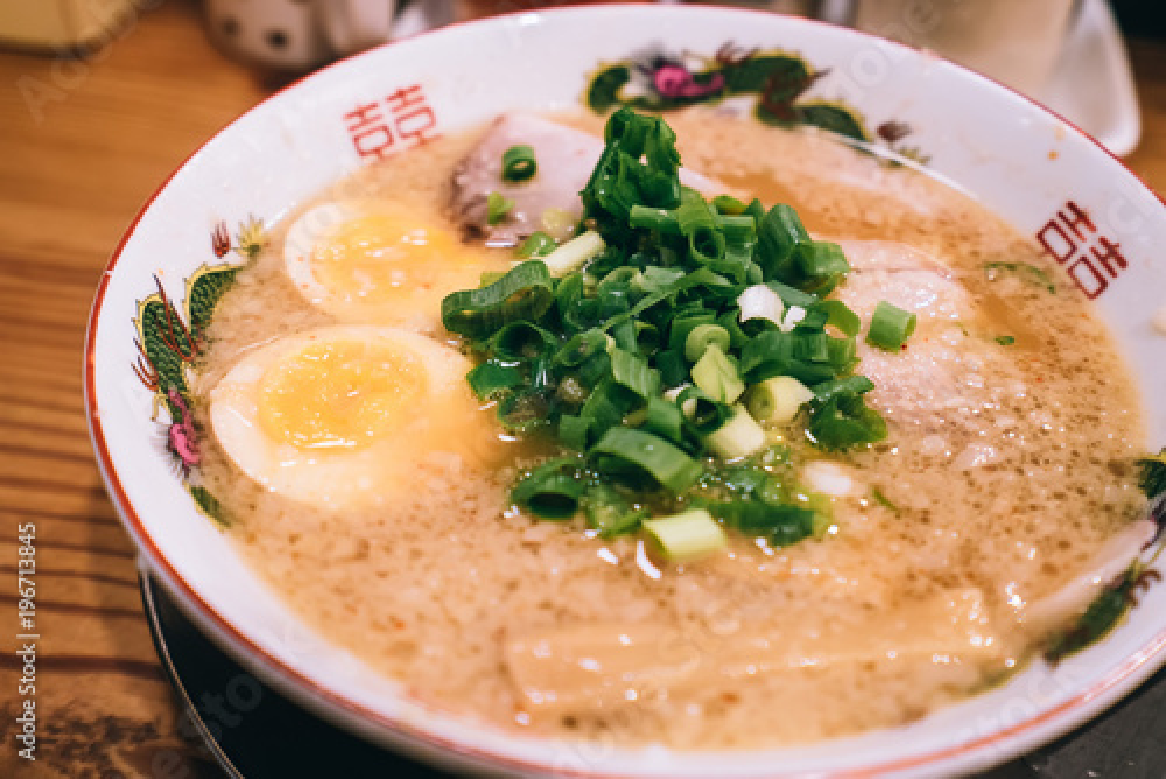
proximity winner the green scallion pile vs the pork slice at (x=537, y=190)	the green scallion pile
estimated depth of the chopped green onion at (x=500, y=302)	278 mm
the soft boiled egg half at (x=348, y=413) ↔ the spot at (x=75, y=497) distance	63 mm
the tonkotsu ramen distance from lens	256 mm
